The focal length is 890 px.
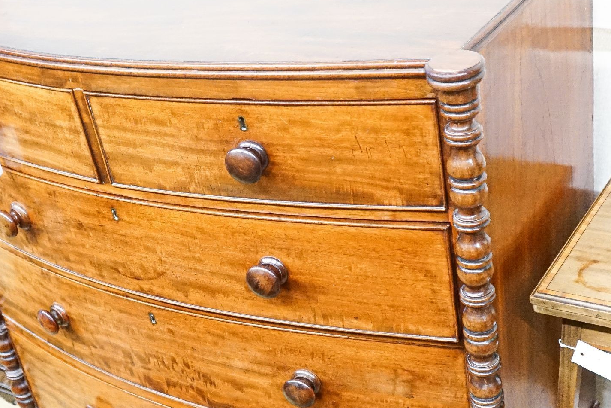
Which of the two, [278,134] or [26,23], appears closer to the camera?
[278,134]

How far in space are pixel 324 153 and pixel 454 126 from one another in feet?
0.69

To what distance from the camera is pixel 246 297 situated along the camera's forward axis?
5.11 feet

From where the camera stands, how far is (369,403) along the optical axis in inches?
61.2

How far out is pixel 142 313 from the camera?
175 cm

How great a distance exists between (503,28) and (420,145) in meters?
0.24

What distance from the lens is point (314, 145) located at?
134 centimetres

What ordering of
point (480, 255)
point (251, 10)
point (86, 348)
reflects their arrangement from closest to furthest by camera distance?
point (480, 255), point (251, 10), point (86, 348)

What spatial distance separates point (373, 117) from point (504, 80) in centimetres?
23

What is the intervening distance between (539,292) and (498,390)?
0.56ft

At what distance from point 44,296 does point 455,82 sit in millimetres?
1193

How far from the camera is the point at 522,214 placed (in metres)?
1.53

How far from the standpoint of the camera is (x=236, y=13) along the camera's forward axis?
5.07 ft

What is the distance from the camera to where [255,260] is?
150 cm

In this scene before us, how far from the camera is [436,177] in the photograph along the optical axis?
4.24 ft

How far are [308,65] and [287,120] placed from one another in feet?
0.33

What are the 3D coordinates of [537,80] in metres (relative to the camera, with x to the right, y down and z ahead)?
(0.39, -0.20, 1.51)

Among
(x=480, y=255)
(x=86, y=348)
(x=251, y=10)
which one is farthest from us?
(x=86, y=348)

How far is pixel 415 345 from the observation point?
1450 mm

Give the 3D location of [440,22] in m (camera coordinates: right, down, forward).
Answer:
(0.20, -0.26, 1.34)

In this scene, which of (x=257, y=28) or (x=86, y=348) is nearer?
(x=257, y=28)

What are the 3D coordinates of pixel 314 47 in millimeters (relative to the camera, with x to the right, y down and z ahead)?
(12, -225, 1322)

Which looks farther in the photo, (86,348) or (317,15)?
(86,348)
